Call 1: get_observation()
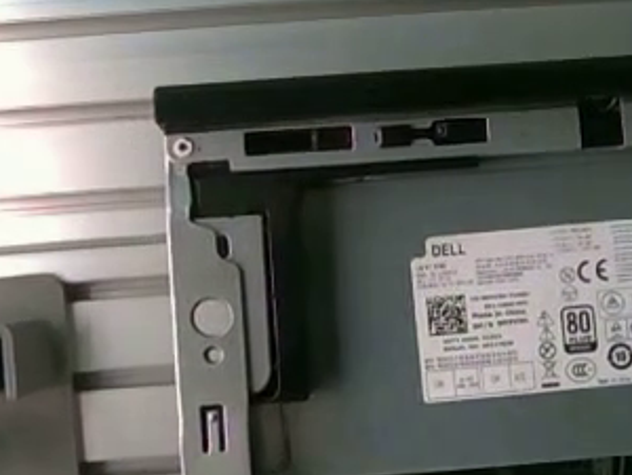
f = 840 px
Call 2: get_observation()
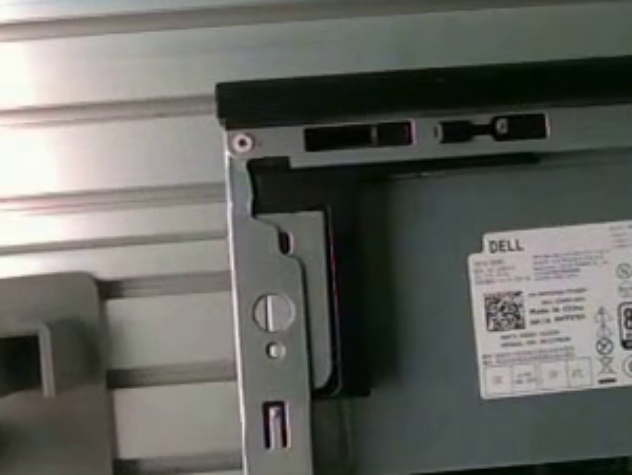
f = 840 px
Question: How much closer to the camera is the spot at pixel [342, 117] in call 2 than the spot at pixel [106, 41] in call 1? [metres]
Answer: 0.171 m

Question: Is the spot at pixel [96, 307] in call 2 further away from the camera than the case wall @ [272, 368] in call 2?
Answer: Yes

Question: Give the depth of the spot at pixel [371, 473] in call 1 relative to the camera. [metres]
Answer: 0.214 m

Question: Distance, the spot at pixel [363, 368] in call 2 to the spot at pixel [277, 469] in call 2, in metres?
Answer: 0.032 m

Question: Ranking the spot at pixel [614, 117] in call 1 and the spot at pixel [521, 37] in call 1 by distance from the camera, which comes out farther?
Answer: The spot at pixel [521, 37] in call 1

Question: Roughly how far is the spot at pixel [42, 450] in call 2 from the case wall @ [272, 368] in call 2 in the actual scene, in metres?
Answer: 0.209 m

